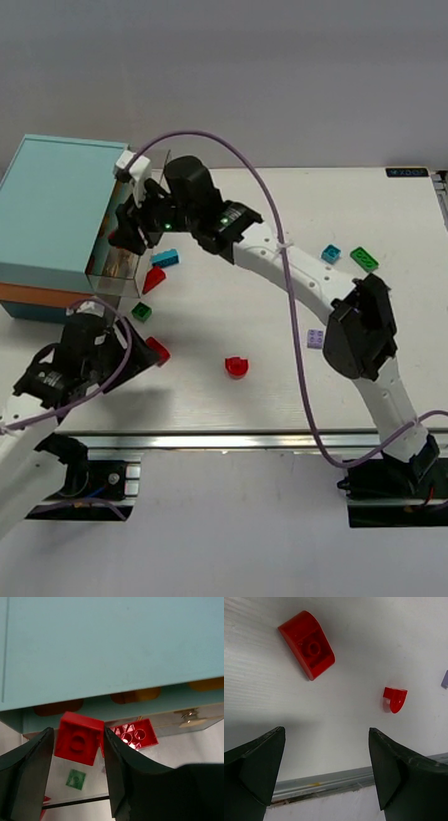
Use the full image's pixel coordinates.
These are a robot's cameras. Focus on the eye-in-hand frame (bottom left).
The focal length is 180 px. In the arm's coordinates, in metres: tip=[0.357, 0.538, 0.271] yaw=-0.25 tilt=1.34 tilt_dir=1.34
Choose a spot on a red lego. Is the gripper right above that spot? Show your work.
Red lego: at (77, 743)
Where the gripper would land: (78, 732)
Error right in the image ~ 0.001 m
Error up in the image ~ -0.010 m
Image right, in the arm's axes = (cos(yaw), sin(yaw)) = (cos(-0.25), sin(-0.25)) = (0.969, -0.247)
Image up, in the arm's axes = (-sin(yaw), cos(yaw)) = (0.247, 0.969)
Move = error right * image right + error up * image up = 0.001 * (0.969, -0.247) + (-0.010) * (0.247, 0.969) = (-0.002, -0.010) m
Target = tip + move = (0.357, 0.538) + (-0.002, -0.010) = (0.355, 0.528) m
Length of the move = sqrt((-0.002)**2 + (-0.010)**2) = 0.010 m
Lined up (within 0.02 m)? 0.010 < 0.02, so yes
